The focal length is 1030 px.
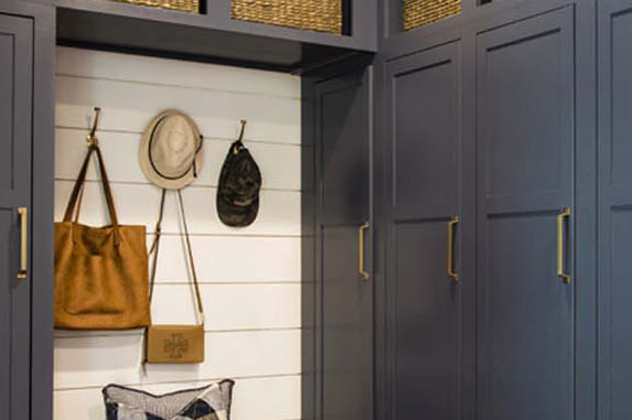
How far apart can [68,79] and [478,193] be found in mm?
1465

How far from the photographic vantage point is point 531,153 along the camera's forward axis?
2805mm

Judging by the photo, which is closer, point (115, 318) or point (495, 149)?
point (495, 149)

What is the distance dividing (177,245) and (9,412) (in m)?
0.93

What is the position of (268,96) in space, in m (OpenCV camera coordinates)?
(-0.17, -0.42, 3.93)

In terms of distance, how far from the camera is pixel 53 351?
3256mm

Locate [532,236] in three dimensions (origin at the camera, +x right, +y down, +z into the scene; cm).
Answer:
(59, 7, 279)

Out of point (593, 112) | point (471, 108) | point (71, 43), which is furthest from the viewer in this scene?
point (71, 43)

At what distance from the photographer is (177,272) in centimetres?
374

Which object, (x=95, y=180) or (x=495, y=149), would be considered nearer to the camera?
(x=495, y=149)

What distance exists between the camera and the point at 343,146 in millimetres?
3708

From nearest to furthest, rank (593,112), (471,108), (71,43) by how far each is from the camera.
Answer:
(593,112) → (471,108) → (71,43)

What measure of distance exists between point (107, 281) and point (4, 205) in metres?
0.64

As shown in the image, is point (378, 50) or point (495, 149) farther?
point (378, 50)

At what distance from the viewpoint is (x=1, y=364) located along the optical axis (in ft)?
9.83

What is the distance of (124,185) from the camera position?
144 inches

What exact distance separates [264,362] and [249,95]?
986 millimetres

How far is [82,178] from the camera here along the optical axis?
3.59 m

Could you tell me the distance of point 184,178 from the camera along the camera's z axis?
146 inches

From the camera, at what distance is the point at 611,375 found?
2506mm

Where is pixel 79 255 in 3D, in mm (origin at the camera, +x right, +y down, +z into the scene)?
(-761, 150, 3539)

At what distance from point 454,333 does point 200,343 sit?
3.40 ft

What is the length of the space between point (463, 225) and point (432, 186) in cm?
21
